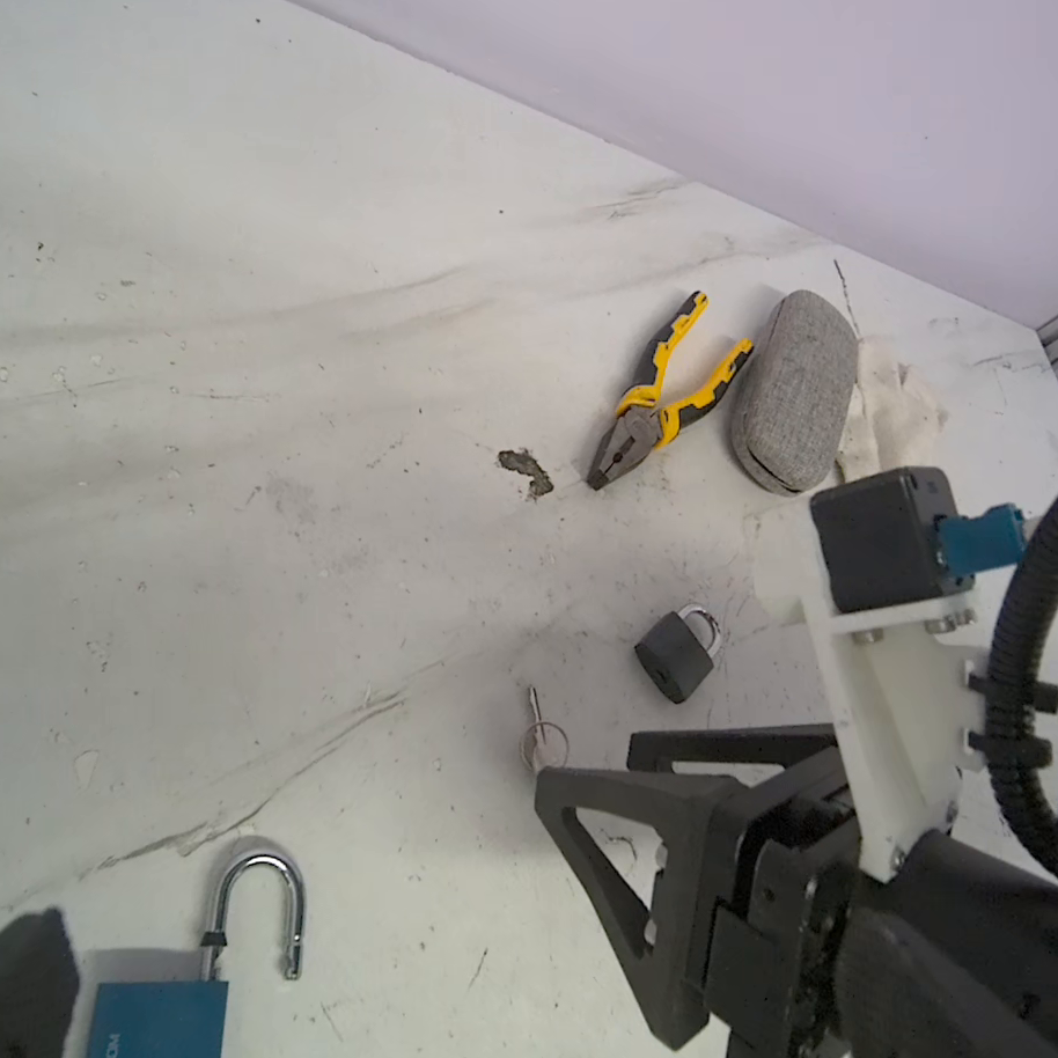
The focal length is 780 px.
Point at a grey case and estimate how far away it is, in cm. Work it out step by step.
Location: (798, 382)
Opposite edges: (741, 376), (849, 408)
Span in pixels = sqrt((849 - 741)^2 + (408 - 376)^2) = 113 px
True span ≈ 6.7 cm
Distance = focal length * true span / span in pixels = 780 * 6.7 / 113 = 46.2 cm
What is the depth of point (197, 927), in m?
0.249
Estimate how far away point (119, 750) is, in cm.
26.0
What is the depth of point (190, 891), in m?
0.252
